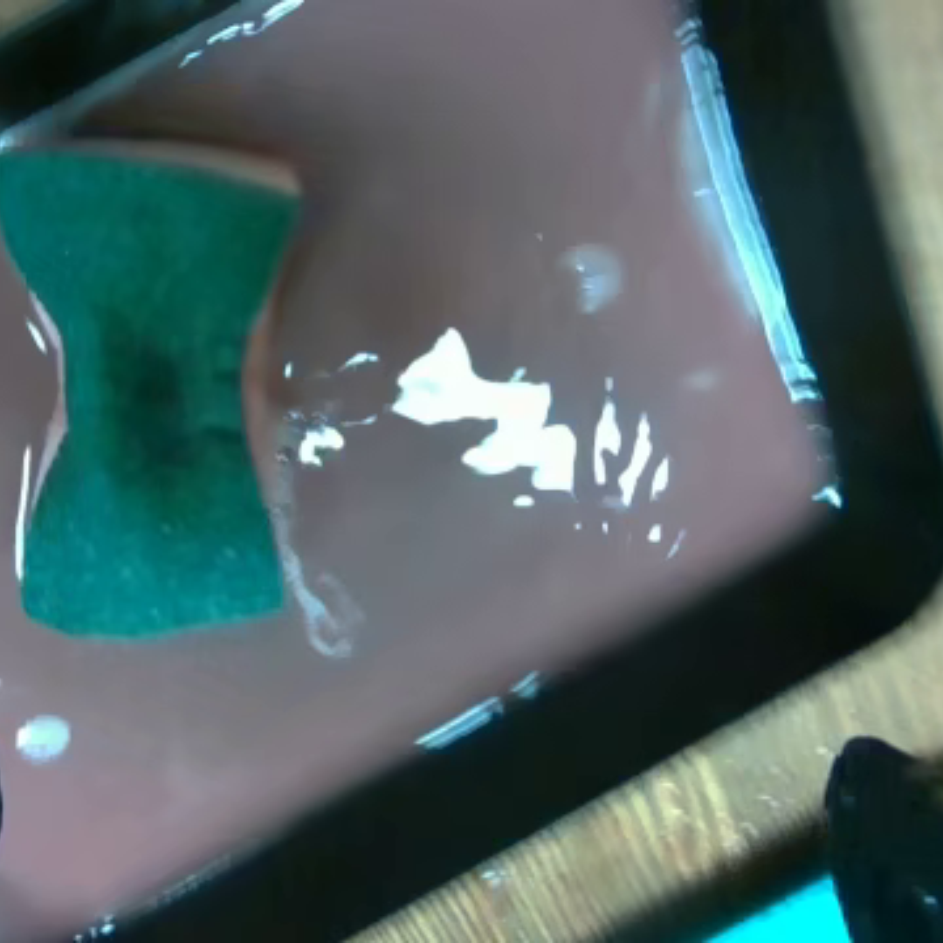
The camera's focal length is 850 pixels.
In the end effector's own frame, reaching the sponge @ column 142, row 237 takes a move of 4.5 centimeters to the left, 4.5 centimeters up and 7.7 centimeters forward.
